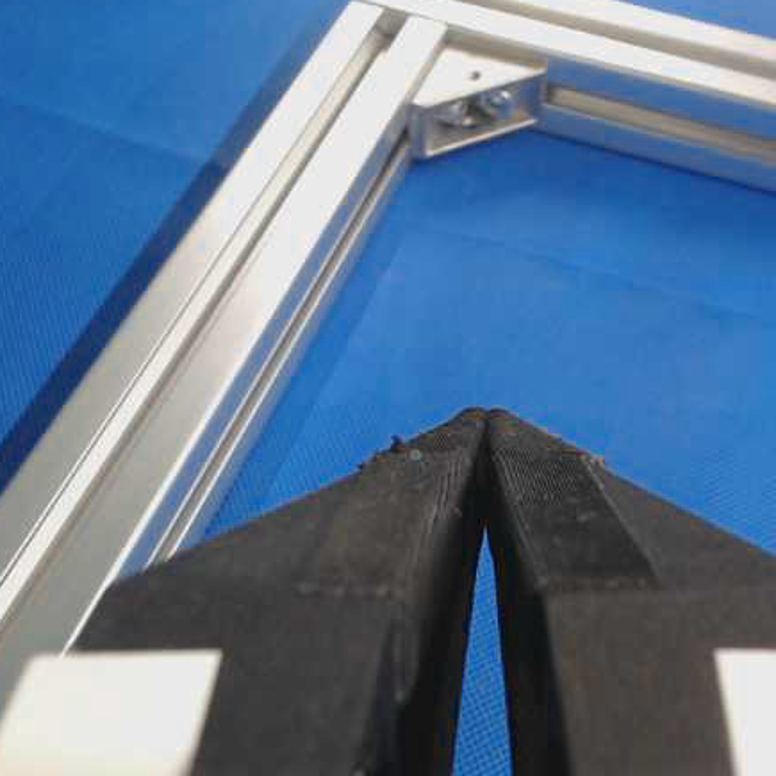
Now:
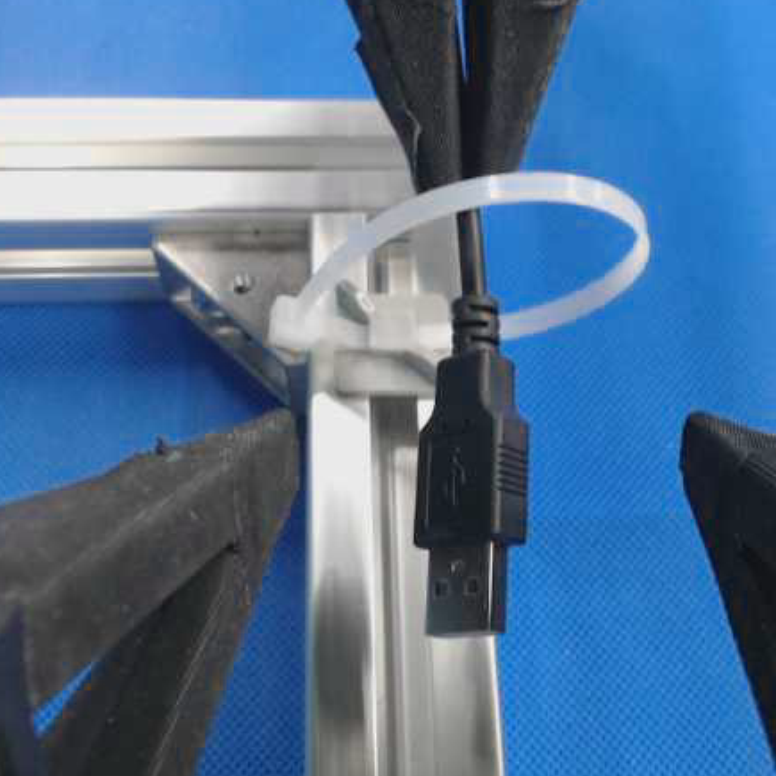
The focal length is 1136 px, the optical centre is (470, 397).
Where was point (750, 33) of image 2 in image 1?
out of view
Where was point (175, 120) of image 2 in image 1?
out of view
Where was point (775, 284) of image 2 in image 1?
out of view
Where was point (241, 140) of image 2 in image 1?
out of view
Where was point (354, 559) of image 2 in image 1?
out of view
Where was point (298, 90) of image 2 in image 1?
out of view
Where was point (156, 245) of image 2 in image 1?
out of view
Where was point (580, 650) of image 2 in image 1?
out of view
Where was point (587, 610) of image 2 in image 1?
out of view
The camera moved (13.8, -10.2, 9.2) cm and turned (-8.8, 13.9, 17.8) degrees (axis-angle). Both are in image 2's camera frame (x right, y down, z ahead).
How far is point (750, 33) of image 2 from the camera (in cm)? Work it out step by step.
Match in image 1: out of view, so can't triangulate
Depth by eye ≈ 29.7 cm
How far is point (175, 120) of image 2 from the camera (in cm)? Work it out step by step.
Match in image 1: out of view, so can't triangulate
Depth by eye ≈ 22.6 cm
